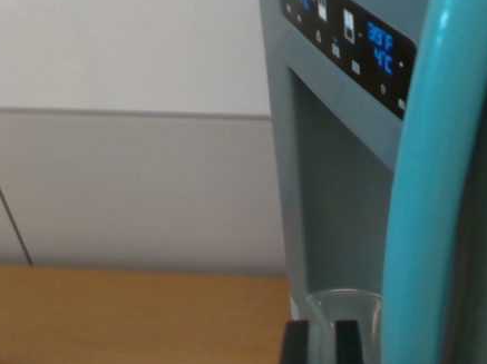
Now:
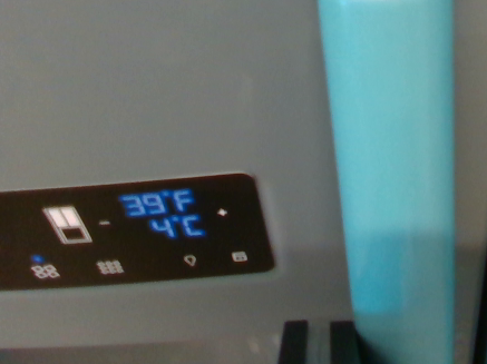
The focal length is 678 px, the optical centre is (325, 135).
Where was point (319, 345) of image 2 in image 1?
on the gripper
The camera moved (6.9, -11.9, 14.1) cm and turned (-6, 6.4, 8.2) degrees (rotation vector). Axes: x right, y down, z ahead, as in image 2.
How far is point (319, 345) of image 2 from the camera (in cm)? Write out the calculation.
Same point in image 1: it moves with the camera, so can't triangulate
Estimated depth ≈ 13.9 cm
